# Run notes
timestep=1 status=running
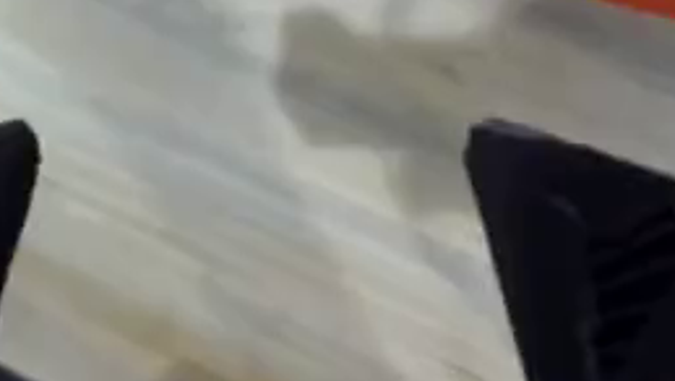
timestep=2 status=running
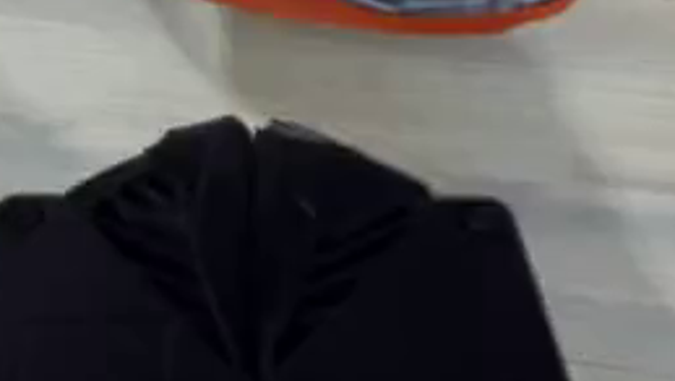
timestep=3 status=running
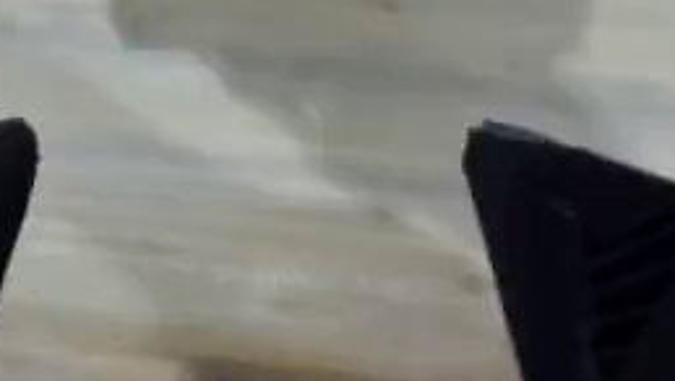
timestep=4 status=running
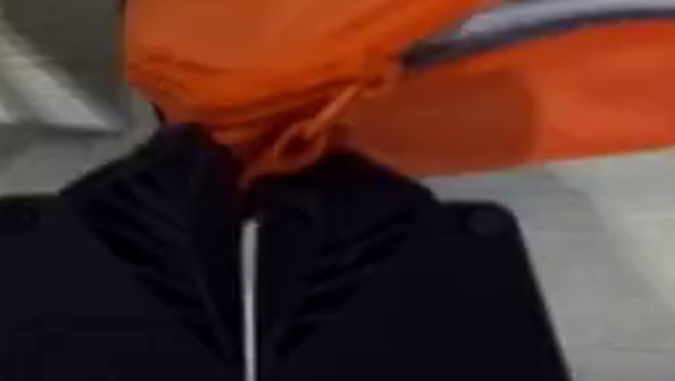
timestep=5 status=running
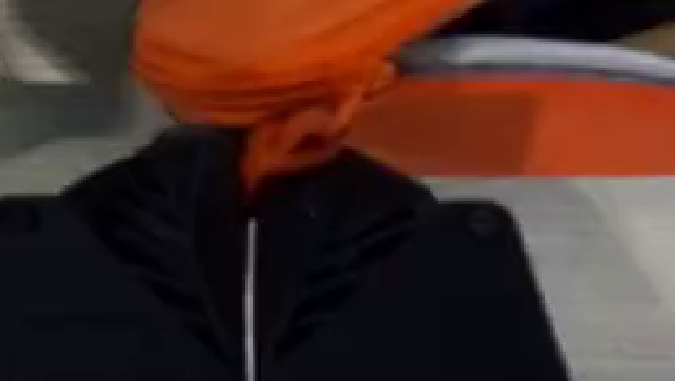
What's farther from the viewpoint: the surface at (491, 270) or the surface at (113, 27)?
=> The surface at (113, 27), I'd say.
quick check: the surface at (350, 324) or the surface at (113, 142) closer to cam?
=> The surface at (350, 324) is closest.
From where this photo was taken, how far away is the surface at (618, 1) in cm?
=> That's 24.8 centimeters.
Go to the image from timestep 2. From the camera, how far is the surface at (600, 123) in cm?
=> Estimated at 43.1 centimeters.
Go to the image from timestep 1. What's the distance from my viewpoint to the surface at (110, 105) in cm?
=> Approximately 44.8 centimeters.
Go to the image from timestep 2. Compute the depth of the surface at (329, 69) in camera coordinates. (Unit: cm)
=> 41.3 centimeters, roughly.
